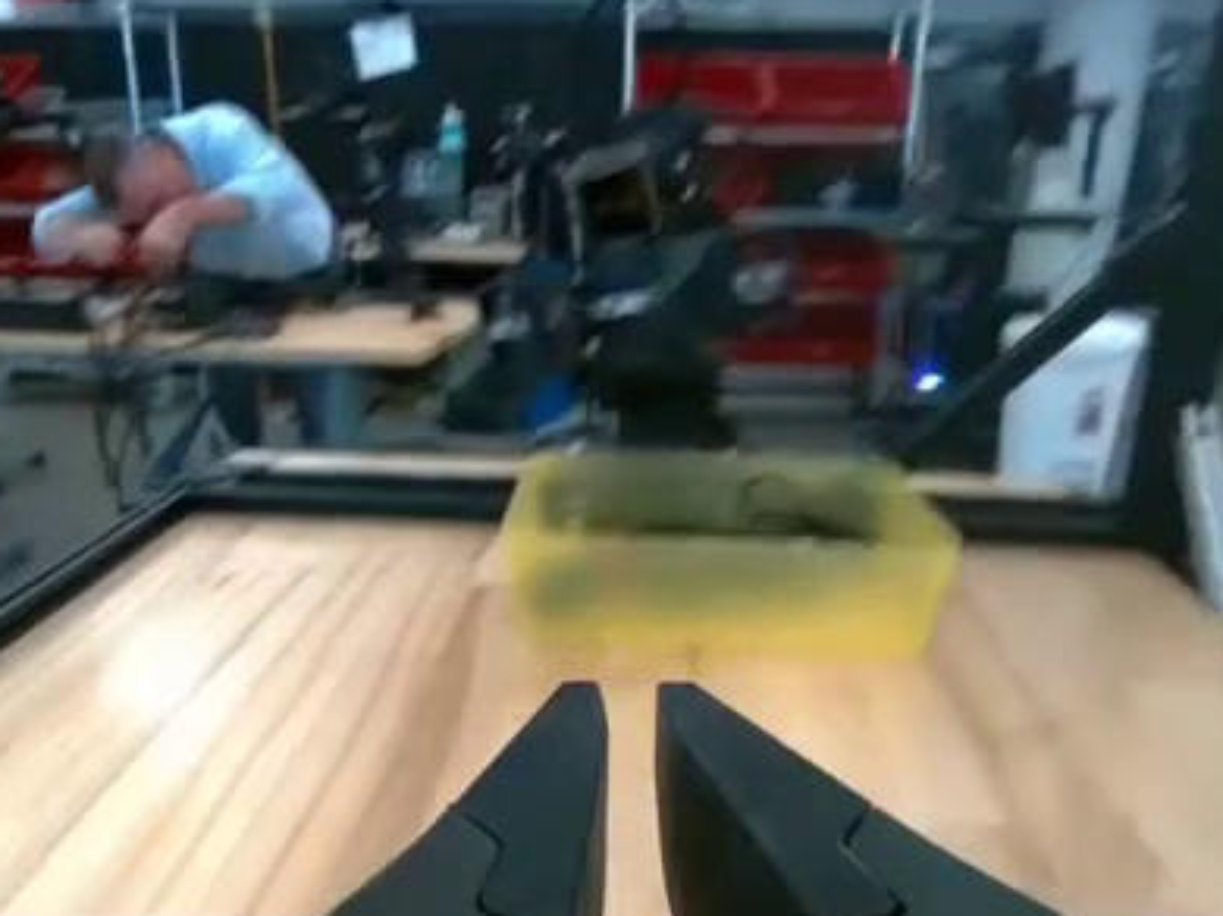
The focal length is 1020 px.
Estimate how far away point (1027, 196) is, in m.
4.047
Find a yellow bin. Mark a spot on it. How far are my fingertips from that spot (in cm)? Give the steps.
Where the fingertips would meet: pixel (638, 737), depth ≈ 11.0 cm
Yellow bin: pixel (729, 553), depth ≈ 55.4 cm
Forward = object depth − fingertip depth = 55.4 − 11.0 = 44.4 cm
Right of the fingertips ≈ 9.0 cm
Down from the fingertips ≈ -2.2 cm
Total distance = √(forward² + right² + down²) = √(44.4² + 9.0² + (-2.2)²) = 45.4 cm
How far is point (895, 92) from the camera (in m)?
4.137
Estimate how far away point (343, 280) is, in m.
2.588
